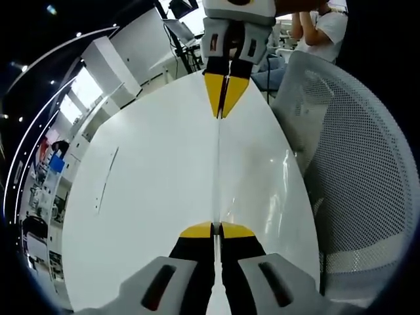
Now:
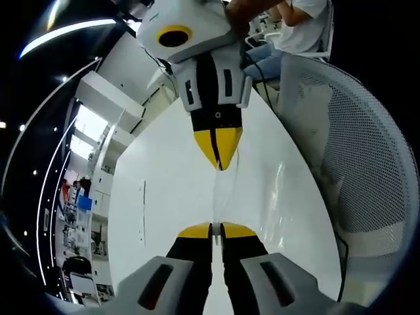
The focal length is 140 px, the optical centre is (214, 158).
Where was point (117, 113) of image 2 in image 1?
[114, 85]
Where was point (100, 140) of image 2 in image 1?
[89, 108]
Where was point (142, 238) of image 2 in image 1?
[97, 206]
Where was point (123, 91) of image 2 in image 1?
[127, 66]
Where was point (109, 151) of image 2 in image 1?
[94, 120]
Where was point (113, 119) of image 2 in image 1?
[109, 90]
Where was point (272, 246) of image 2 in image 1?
hidden
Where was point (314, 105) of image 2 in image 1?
[312, 99]
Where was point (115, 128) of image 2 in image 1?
[107, 99]
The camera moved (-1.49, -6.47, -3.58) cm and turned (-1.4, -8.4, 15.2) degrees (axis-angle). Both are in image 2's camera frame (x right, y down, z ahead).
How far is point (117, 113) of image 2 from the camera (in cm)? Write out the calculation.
Same point in image 1: (114, 85)
Lens distortion: too large to triangulate
Depth ≈ 330.9 cm
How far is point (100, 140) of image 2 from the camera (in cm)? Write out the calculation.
Same point in image 1: (89, 108)
Lens distortion: too large to triangulate
Depth ≈ 389.0 cm
